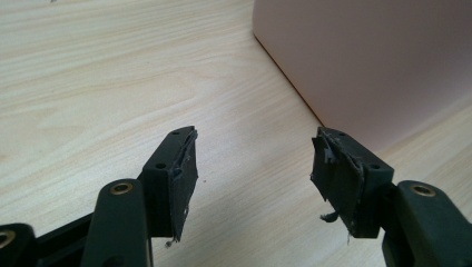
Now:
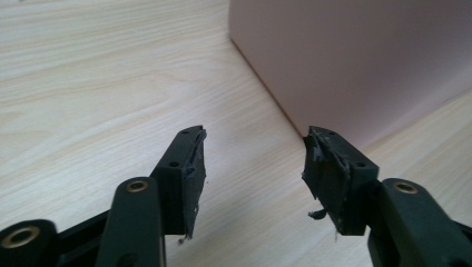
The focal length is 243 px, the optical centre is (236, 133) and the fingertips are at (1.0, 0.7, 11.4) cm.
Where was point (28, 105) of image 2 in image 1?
[63, 101]
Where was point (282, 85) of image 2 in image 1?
[309, 80]
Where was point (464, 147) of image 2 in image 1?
out of view
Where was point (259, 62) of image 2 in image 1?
[285, 58]
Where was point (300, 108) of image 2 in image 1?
[328, 104]
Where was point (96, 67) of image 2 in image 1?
[125, 64]
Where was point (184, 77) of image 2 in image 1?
[210, 74]
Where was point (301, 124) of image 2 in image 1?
[327, 121]
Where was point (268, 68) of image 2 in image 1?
[295, 64]
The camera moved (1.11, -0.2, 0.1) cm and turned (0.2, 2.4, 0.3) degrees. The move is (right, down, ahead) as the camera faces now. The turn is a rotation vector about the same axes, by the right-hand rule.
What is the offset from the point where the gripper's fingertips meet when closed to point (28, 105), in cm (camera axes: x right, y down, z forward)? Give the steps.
In image 1: (63, 101)
Lens distortion: small
Corrected for the turn = (63, 101) rotated by (-0.2, -2.4, -0.3) degrees = (47, 102)
Parallax in x = 47 - 28 = 19 px
Pixels from centre = 47 - 236 = -189 px
Depth = (focal length · move right - pixels from centre · move ahead) / parallax = (243 · 1.11 - (-189) · 0.1) / 19 = (269.73 - (-18.9)) / 19 = 288.63 / 19 = 15.2 cm
Right of the camera ≈ -13.2 cm
Down from the camera ≈ -1.8 cm
From the fingertips = (right, down, depth) - fingertips = (-13.2, -1.8, 15.2) - (1.0, 0.7, 11.4) = (-14.2, -2.5, 3.8) cm
Would the fingertips close on that exact spot? no
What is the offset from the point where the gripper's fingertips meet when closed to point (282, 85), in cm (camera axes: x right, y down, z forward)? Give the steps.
In image 1: (309, 80)
Lens distortion: small
Corrected for the turn = (309, 80) rotated by (-0.2, -2.4, -0.3) degrees = (298, 81)
Parallax in x = 298 - 282 = 16 px
Pixels from centre = 298 - 236 = 62 px
Depth = (focal length · move right - pixels from centre · move ahead) / parallax = (243 · 1.11 - 62 · 0.1) / 16 = (269.73 - 6.2) / 16 = 263.53 / 16 = 16.5 cm
Right of the camera = (x - centre x) · depth / focal length = (282 - 236) · 16.5 / 243 = 3.1 cm
Down from the camera = (y - centre y) · depth / focal length = (85 - 133) · 16.5 / 243 = -3.3 cm
From the fingertips = (right, down, depth) - fingertips = (3.1, -3.3, 16.5) - (1.0, 0.7, 11.4) = (2.1, -4.0, 5.1) cm
Would the fingertips close on that exact spot? no
